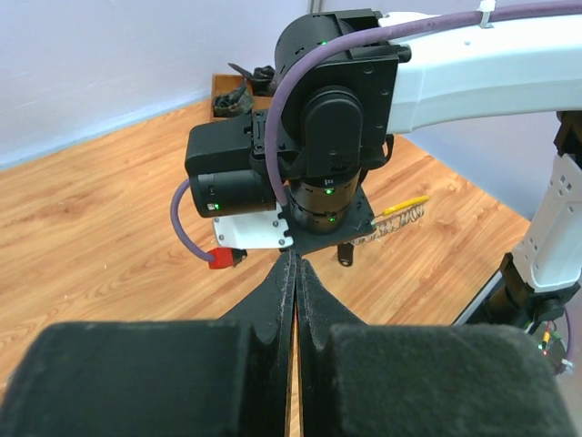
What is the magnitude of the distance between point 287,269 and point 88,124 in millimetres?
751

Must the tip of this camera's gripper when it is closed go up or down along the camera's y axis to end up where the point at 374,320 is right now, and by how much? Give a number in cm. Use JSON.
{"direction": "down", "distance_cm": 13.1}

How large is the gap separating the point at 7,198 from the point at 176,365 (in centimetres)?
74.0

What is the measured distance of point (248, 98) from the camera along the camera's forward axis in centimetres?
74.7

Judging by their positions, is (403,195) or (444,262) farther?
(403,195)

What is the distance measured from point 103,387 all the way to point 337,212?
0.278 meters

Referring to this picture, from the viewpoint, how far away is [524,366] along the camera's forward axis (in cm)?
3.2

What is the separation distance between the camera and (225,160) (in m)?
0.244

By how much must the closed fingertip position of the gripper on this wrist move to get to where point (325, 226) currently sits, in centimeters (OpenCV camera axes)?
(2.7, -1.4, 17.6)

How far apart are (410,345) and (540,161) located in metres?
0.843

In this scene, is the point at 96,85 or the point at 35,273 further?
the point at 96,85

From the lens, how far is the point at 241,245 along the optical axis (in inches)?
13.28

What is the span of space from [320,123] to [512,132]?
70.4cm

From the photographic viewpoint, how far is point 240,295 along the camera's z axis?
537 mm

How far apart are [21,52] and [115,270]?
1.272ft

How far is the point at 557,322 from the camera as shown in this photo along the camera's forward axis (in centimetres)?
56.9

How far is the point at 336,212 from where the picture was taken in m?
0.301

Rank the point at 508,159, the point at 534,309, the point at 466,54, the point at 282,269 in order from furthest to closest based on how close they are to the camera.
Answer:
the point at 508,159 > the point at 534,309 > the point at 466,54 > the point at 282,269

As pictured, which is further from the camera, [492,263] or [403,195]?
[403,195]

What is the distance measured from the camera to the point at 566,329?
56.3 centimetres

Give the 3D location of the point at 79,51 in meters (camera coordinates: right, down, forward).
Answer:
(-0.384, -0.301, 0.621)

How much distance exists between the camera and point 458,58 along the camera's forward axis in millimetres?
196

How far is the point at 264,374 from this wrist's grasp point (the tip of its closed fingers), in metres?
0.102

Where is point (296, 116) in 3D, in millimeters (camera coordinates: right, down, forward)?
(0, -61, 207)

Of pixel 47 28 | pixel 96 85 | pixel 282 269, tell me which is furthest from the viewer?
pixel 96 85

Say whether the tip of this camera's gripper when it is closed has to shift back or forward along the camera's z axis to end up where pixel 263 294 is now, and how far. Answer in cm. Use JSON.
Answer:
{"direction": "back", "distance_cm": 4.9}

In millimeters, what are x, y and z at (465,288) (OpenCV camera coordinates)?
(284, 112, 595)
